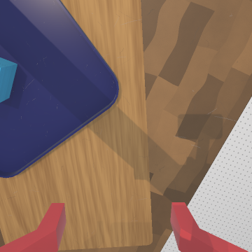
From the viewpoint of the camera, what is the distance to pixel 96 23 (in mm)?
308

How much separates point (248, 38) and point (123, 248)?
0.378m

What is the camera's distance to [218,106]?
13.65 inches

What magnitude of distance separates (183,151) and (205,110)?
0.069 m

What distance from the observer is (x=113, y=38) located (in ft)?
1.031

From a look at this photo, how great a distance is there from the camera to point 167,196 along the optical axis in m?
0.394

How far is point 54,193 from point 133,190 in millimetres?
126

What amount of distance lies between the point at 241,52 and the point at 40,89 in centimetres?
26.8

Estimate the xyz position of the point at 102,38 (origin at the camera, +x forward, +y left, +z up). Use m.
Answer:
(0.314, 0.030, 0.112)

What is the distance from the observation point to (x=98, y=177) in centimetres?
38.1

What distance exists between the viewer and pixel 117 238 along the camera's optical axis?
421 mm

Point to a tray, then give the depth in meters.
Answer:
[42,83], 0.329 meters

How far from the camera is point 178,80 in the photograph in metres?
0.334

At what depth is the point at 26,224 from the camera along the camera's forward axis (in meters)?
0.409

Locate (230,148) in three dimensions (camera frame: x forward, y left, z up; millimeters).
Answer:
(1377, -575, -122)
